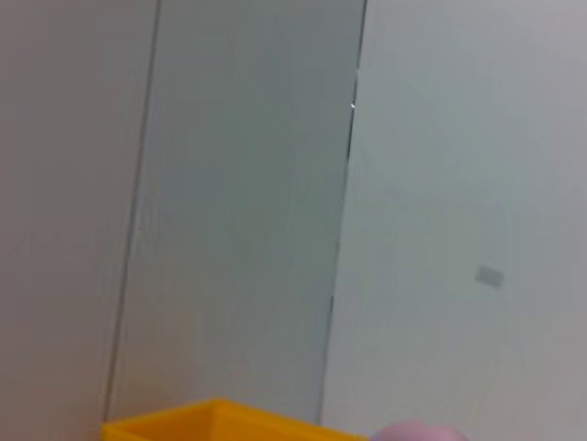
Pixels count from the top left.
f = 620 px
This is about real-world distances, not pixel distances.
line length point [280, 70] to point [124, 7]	236mm
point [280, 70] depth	674mm
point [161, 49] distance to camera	505mm
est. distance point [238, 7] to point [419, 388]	502mm
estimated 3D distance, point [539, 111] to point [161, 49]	477mm
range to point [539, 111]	760mm
